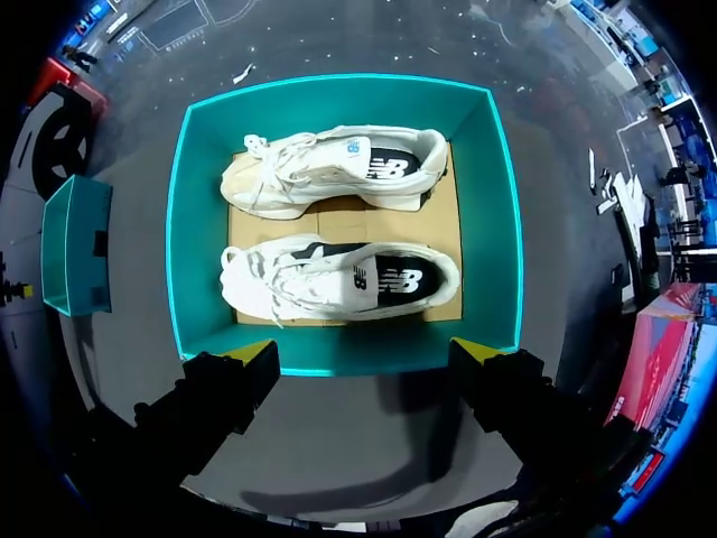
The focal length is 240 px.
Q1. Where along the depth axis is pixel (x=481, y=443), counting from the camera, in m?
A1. In camera coordinates, pixel (x=481, y=443) has a depth of 0.343 metres.

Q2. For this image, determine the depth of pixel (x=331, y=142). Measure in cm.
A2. Pixel (x=331, y=142) lies at roughly 23.9 centimetres from the camera.

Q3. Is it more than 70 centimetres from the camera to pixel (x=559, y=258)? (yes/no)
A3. no

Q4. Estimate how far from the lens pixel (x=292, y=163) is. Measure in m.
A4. From where the picture was taken, pixel (x=292, y=163) is about 0.236 metres away.

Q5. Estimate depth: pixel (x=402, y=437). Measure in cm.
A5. Seen from the camera, pixel (x=402, y=437) lies at a depth of 33.6 centimetres.

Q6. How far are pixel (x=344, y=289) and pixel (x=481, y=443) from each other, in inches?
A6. The real-world distance between pixel (x=344, y=289) and pixel (x=481, y=443) is approximately 18.3 inches.

